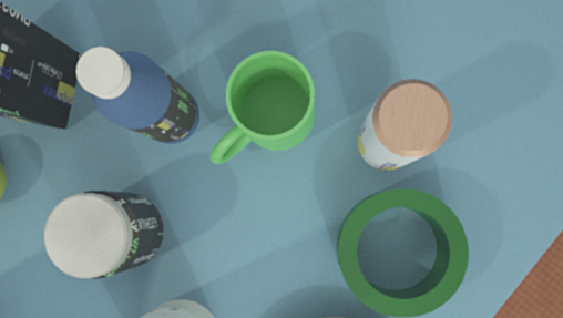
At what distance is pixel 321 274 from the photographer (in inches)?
18.75

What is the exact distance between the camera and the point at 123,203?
0.417 m

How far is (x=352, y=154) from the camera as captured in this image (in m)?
0.484

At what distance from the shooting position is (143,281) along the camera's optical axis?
0.486 m

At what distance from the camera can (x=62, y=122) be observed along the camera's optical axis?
1.621 ft

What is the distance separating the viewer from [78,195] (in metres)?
0.402

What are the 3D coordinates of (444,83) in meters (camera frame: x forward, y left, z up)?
(0.485, -0.150, 0.068)

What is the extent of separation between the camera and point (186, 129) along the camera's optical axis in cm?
47.0

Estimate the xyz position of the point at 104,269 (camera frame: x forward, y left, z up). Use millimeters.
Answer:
(395, 134, -84)

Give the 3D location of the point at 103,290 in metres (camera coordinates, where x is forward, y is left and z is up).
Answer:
(0.488, 0.167, -0.124)

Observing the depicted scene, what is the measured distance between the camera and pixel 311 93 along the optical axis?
1.341ft

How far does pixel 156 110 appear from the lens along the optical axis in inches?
15.06
